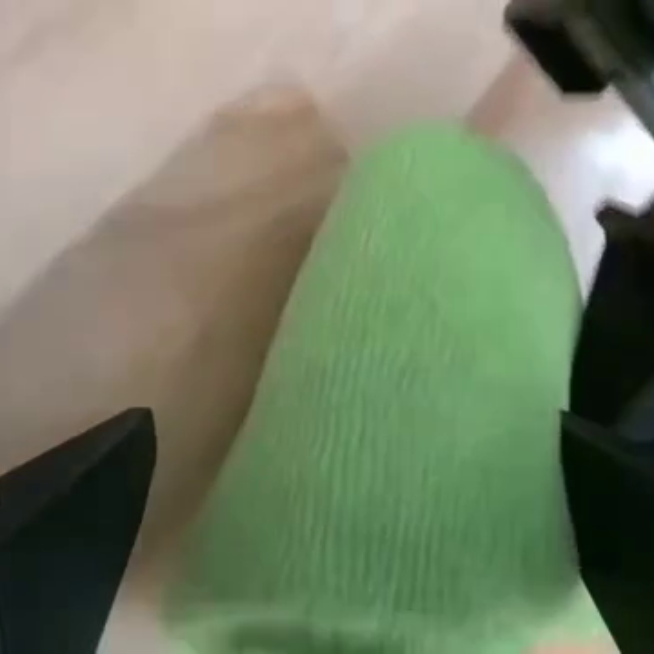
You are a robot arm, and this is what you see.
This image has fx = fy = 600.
Q: How far is it from the fingertips to the green towel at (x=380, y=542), in inches? No need to be exact.
A: 1 inch
